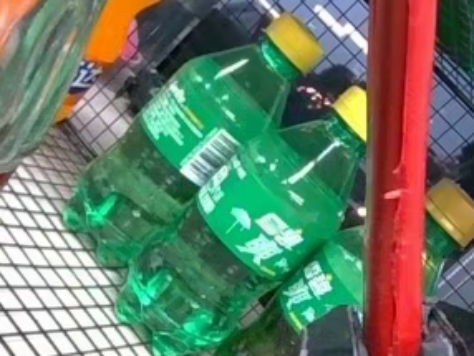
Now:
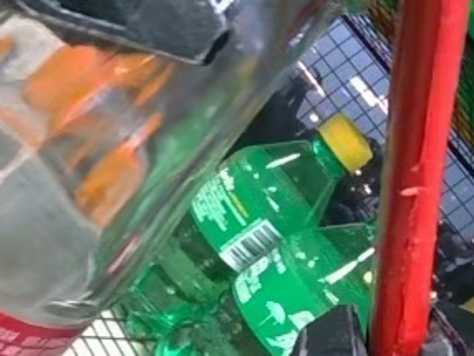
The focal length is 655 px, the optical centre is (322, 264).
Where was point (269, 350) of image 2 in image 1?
[239, 256]
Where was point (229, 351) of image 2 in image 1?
[200, 266]
